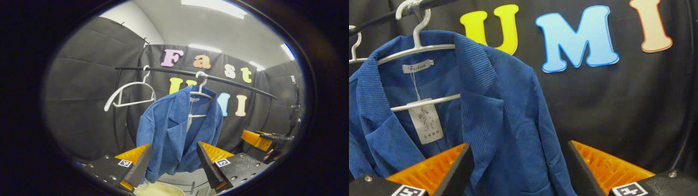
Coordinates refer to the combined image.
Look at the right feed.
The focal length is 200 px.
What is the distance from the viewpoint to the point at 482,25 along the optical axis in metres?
0.977

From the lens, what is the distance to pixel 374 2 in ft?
2.792

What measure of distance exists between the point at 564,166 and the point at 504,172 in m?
0.136

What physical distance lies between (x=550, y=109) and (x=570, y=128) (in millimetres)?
153

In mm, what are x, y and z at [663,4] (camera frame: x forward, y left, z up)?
(706, -722, 478)

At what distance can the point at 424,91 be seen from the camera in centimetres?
31.4

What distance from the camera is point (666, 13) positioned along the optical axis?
2.338ft

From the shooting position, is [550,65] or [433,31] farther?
[550,65]

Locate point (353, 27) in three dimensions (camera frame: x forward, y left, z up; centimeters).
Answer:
(32.4, 43.1, 16.7)

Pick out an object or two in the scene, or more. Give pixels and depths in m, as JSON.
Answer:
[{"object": "blue corduroy jacket", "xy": [494, 119], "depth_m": 0.316}, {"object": "tag", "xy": [426, 122], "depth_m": 0.316}]

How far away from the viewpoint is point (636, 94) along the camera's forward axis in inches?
34.19

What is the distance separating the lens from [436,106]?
327 mm

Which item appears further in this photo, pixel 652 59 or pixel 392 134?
pixel 652 59

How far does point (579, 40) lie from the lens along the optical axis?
87.5 centimetres

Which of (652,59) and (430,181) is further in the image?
(652,59)

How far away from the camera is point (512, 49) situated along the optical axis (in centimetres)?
98.6

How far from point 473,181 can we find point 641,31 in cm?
95.2

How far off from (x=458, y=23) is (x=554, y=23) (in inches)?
21.12
